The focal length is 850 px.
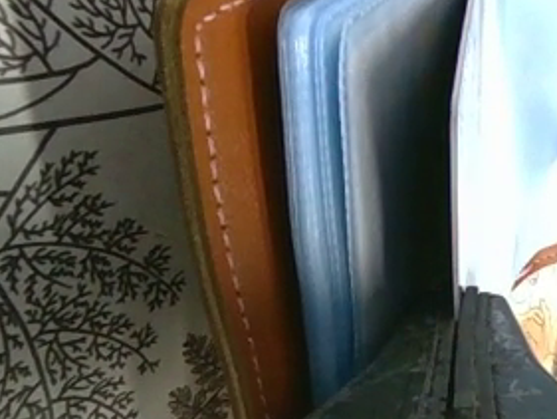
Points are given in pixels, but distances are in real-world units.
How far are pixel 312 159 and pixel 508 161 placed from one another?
87mm

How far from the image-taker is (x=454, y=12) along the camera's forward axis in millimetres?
133

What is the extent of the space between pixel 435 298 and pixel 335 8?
0.170 feet

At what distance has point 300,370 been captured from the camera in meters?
0.112

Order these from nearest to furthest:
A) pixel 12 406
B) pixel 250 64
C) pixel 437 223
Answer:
pixel 250 64 → pixel 12 406 → pixel 437 223

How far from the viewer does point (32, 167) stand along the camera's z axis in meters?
0.108

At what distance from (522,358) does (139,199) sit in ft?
0.180

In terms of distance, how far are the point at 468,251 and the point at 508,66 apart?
5.1 cm

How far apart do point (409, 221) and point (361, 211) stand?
0.067 feet

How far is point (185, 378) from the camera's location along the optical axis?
0.137 metres

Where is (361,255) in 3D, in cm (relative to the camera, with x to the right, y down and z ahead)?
(1.1, 0.6, 10.9)

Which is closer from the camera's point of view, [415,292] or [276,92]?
[276,92]

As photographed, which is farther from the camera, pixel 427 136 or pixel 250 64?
pixel 427 136

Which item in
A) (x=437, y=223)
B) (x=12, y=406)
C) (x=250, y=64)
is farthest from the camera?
(x=437, y=223)

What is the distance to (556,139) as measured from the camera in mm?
196

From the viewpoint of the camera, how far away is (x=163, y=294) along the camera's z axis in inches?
5.08

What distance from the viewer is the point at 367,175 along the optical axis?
0.109 metres

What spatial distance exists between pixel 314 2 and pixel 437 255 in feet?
0.187

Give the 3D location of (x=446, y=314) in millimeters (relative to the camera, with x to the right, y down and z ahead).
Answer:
(24, 15, 120)

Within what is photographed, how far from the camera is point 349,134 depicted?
10.3 centimetres

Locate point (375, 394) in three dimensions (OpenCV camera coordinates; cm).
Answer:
(1.1, 2.0, 9.1)

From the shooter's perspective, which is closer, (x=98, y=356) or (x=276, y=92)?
(x=276, y=92)

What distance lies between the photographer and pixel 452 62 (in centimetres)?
13.6
